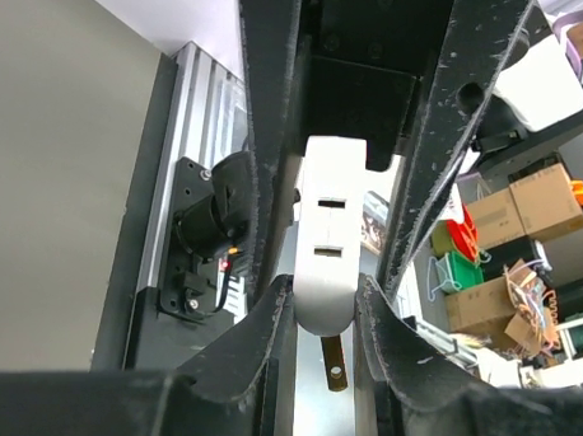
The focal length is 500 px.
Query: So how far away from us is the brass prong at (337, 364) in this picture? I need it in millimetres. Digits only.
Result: 141
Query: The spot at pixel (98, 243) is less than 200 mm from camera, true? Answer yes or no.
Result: no
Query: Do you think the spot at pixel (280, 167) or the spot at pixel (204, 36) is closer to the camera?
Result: spot at pixel (280, 167)
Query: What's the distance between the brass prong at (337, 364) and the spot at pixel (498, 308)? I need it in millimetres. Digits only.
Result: 3114
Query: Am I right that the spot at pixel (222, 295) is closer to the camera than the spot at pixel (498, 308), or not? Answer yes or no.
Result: yes
